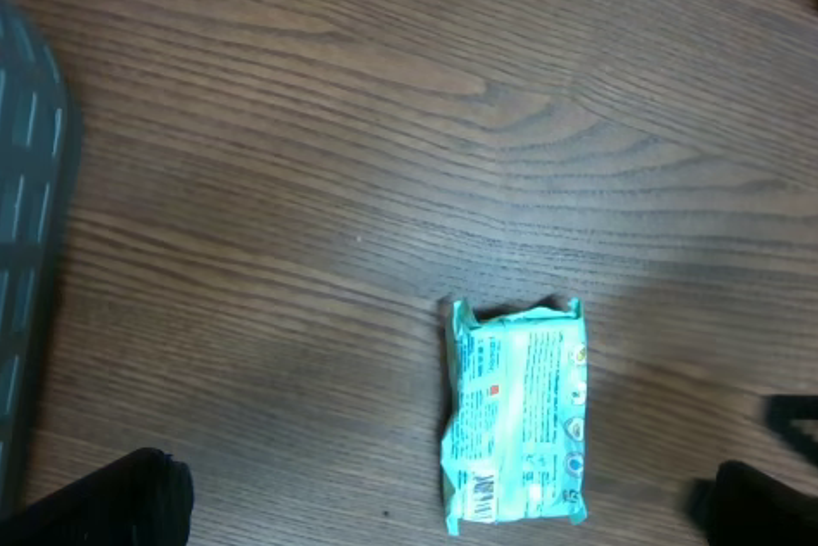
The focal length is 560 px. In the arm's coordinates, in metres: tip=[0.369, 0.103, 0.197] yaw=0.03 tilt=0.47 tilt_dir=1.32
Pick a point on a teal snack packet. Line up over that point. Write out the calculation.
Teal snack packet: pixel (515, 436)
Where the gripper would land: (386, 347)
Gap right in the picture ≈ 0.064 m
Gap up in the picture ≈ -0.043 m
Picture right, in the arm's axes = (cos(yaw), sin(yaw)) = (cos(0.03), sin(0.03)) = (1.000, 0.030)
Picture up, in the arm's axes = (-sin(yaw), cos(yaw)) = (-0.030, 1.000)
Move = gap right × picture right + gap up × picture up = 0.064 × (1.000, 0.030) + (-0.043) × (-0.030, 1.000) = (0.065, -0.041) m
New position = tip + move = (0.369, 0.103) + (0.065, -0.041) = (0.434, 0.062) m
Length of the move = √(0.065² + (-0.041)²) = 0.077 m
Lined up before the move (within 0.02 m)? 0.077 ≥ 0.02, so no
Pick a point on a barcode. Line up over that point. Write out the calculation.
Barcode: pixel (484, 501)
Where the gripper would land: (386, 347)
Gap right in the picture ≈ 0.050 m
Gap up in the picture ≈ -0.079 m
Picture right, in the arm's axes = (cos(yaw), sin(yaw)) = (cos(0.03), sin(0.03)) = (1.000, 0.030)
Picture up, in the arm's axes = (-sin(yaw), cos(yaw)) = (-0.030, 1.000)
Move = gap right × picture right + gap up × picture up = 0.050 × (1.000, 0.030) + (-0.079) × (-0.030, 1.000) = (0.052, -0.077) m
New position = tip + move = (0.369, 0.103) + (0.052, -0.077) = (0.421, 0.026) m
Length of the move = √(0.052² + (-0.077)²) = 0.093 m
Lined up before the move (within 0.02 m)? 0.093 ≥ 0.02, so no
